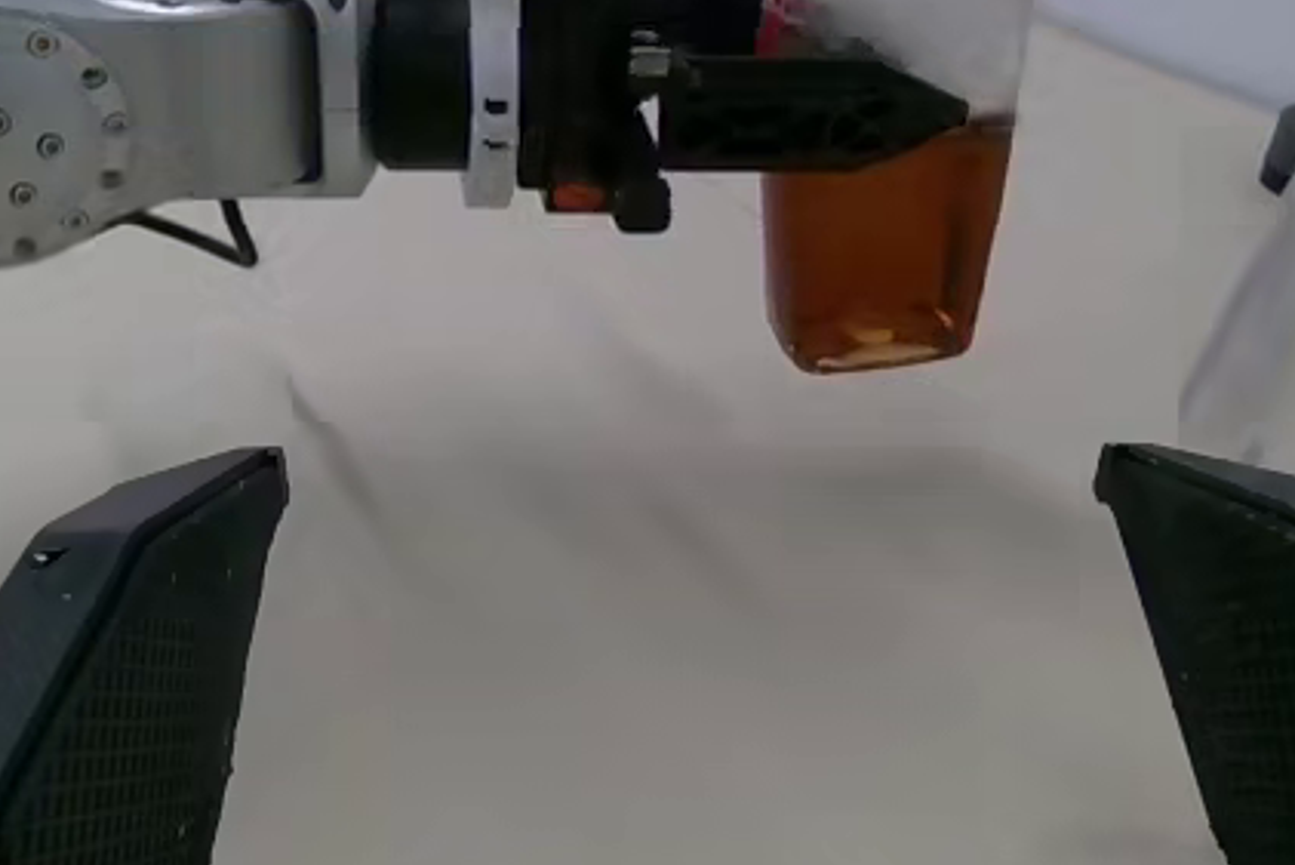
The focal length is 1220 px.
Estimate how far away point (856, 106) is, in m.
0.255
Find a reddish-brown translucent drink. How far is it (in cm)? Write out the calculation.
Pixel: (884, 244)
Edges: (765, 260), (992, 239)
Span in the image = √((992 − 765)² + (260 − 239)²) = 228 px
True span ≈ 5.4 cm
Depth = focal length × true span ÷ span in the image = 1220 × 5.4 ÷ 228 = 28.9 cm
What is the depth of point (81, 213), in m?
0.251
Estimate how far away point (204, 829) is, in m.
0.082
